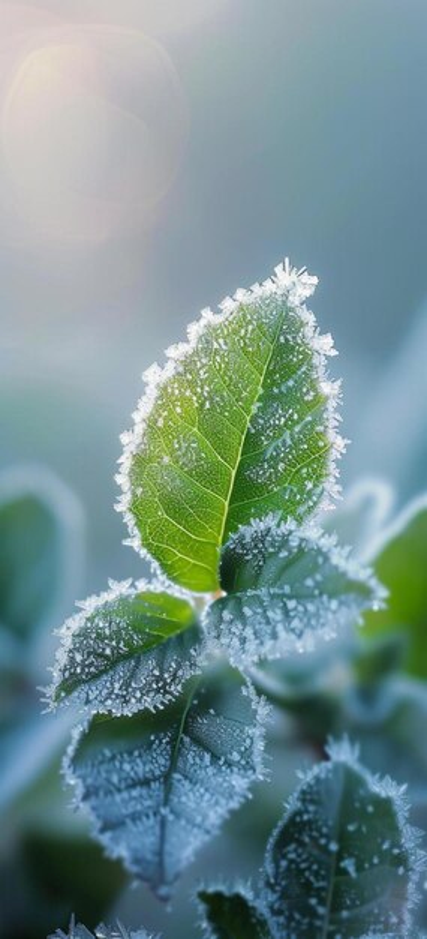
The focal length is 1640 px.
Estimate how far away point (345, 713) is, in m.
0.23
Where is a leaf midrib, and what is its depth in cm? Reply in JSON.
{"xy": [246, 431], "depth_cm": 16.8}
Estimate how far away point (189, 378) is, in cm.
16.6
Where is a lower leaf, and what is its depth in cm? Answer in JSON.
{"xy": [168, 776], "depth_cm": 16.3}
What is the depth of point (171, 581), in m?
0.18
